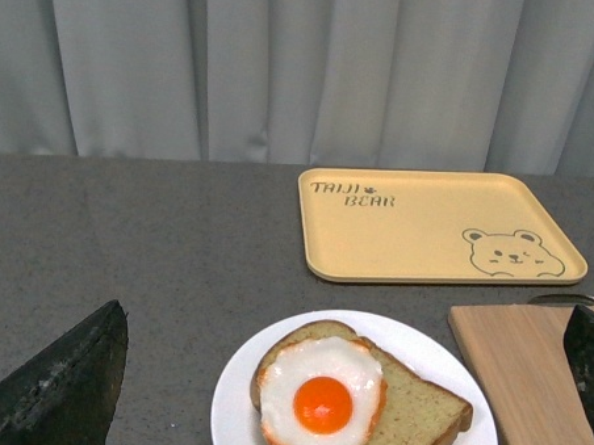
- the spot at x=535, y=352 vs the spot at x=137, y=213 nearer camera: The spot at x=535, y=352
- camera range to the spot at x=134, y=71: 0.670m
- the spot at x=149, y=267 depth (from camera): 0.541m
- the spot at x=154, y=37 camera depth: 0.646m
- Euclidean distance the spot at x=137, y=213 to the spot at x=535, y=352: 0.452m
- the spot at x=511, y=188-the spot at x=392, y=341 closer to camera: The spot at x=392, y=341
- the spot at x=511, y=188 to the spot at x=154, y=37 dist: 0.517m
